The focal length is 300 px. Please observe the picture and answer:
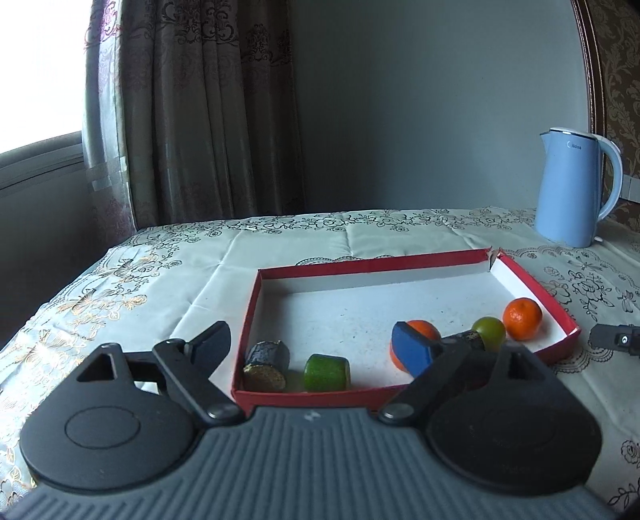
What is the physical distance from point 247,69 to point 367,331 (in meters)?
1.114

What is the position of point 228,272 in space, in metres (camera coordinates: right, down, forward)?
(-0.119, 0.027, 0.413)

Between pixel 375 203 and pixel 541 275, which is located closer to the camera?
pixel 541 275

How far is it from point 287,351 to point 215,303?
0.150m

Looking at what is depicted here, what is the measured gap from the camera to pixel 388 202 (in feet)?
3.923

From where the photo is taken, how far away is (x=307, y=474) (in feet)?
0.134

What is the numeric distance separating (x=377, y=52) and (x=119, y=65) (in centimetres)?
93.9

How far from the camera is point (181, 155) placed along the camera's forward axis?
28.55 inches

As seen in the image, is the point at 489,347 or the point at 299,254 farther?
the point at 299,254

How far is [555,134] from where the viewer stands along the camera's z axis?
0.401 meters

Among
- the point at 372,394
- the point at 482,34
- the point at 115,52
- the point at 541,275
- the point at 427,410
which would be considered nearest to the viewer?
the point at 427,410

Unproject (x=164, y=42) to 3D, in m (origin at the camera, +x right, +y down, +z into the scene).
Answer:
(-0.378, -0.542, 0.552)

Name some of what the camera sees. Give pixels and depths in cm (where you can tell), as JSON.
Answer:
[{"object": "red tray", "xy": [249, 317], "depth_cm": 27.1}, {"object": "green fruit", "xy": [489, 331], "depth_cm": 22.1}, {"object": "orange", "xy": [419, 329]}, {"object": "blue kettle", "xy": [572, 187]}]

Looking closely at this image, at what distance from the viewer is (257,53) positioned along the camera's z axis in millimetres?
976

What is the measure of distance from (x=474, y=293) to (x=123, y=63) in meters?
0.855

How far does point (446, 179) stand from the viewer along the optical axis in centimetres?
104.3

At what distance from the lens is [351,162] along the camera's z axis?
1.210 m

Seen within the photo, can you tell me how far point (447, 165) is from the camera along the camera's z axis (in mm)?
1020
